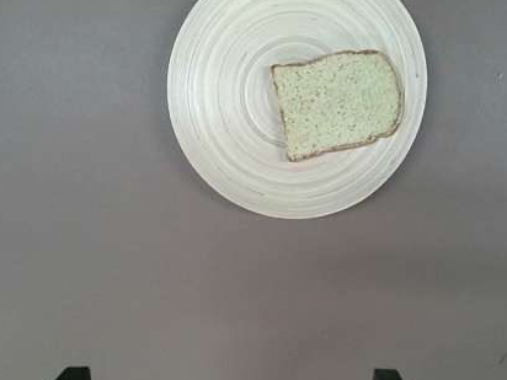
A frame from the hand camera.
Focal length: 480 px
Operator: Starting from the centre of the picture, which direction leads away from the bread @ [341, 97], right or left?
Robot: Left.
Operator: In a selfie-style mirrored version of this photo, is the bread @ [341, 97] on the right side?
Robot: No.
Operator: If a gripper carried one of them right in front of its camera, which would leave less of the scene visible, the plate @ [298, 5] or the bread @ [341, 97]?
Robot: The plate.
